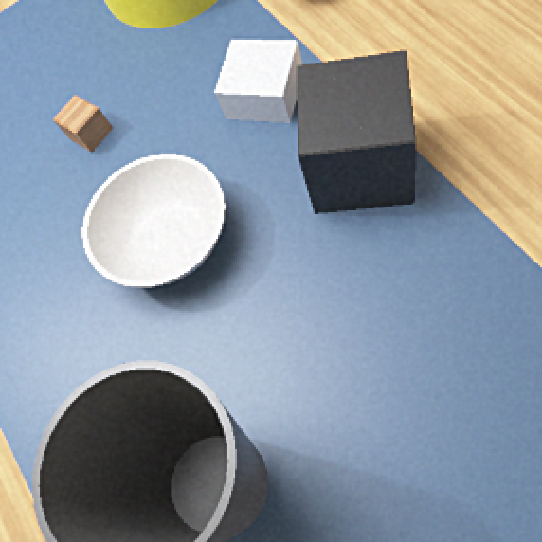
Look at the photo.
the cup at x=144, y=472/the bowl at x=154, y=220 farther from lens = the bowl
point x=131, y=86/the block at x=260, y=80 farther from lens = point x=131, y=86
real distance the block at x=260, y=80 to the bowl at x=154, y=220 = 11.1 centimetres
